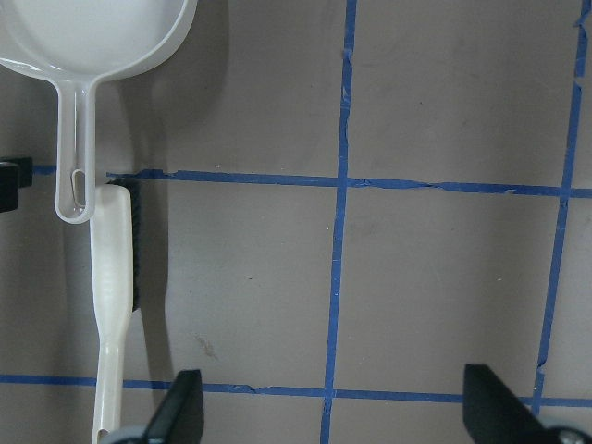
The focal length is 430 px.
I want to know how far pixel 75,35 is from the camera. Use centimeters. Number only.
44.0
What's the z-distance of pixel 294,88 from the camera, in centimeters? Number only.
44.4
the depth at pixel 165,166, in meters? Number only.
0.457
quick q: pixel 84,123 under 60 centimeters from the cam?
Yep.
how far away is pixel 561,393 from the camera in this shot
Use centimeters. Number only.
48.9
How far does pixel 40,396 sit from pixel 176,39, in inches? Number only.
16.8
